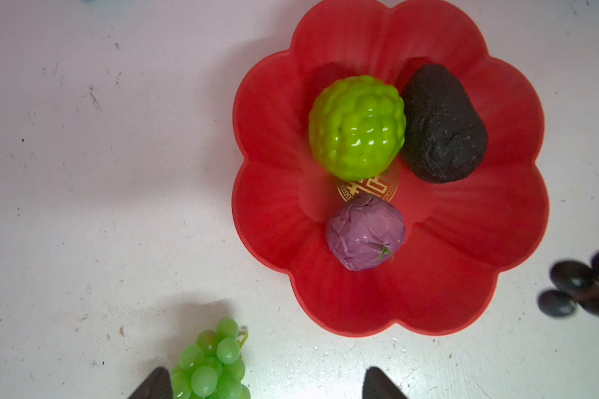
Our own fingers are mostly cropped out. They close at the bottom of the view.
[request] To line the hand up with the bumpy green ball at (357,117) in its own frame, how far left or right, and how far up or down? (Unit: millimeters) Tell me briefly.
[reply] Move the gripper 67 mm right and 63 mm up.
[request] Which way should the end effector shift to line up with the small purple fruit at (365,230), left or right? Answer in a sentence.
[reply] To center on the small purple fruit at (365,230), the arm must translate right.
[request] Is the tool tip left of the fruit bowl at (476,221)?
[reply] yes
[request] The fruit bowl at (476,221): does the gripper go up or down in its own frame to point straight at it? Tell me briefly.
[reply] You'd move down.
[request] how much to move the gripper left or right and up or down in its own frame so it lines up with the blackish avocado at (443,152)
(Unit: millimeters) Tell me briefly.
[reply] Move 140 mm right and 38 mm up.
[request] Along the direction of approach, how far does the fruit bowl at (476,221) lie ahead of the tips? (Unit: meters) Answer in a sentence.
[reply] In the gripper's forward direction, the gap from the tips to the fruit bowl at (476,221) measures 0.162 m.
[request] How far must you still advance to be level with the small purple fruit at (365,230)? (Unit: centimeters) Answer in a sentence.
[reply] The approach depth from the fingertips to the small purple fruit at (365,230) is about 12.2 cm.
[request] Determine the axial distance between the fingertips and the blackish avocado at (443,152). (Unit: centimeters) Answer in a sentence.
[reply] Moving straight along its axis, the tool tip reaches the level of the blackish avocado at (443,152) after 15.7 cm.
